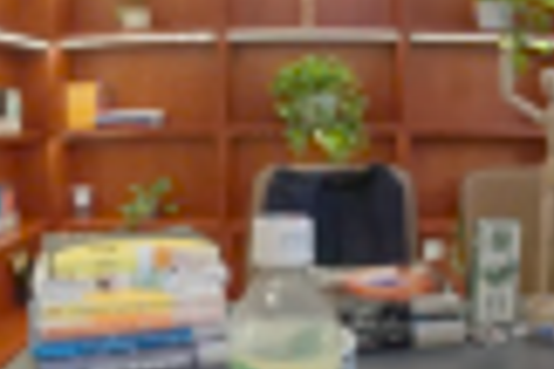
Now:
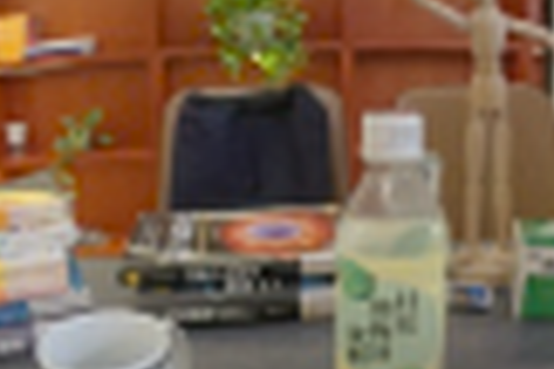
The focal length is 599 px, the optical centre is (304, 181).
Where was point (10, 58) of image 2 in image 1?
[81, 123]
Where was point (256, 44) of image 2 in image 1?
[319, 125]
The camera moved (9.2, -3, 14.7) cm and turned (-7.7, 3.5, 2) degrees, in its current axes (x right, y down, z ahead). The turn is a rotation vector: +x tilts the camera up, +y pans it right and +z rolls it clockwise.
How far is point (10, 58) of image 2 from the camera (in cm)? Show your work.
Same point in image 1: (81, 123)
Lens distortion: too large to triangulate
Depth ~ 248.6 cm
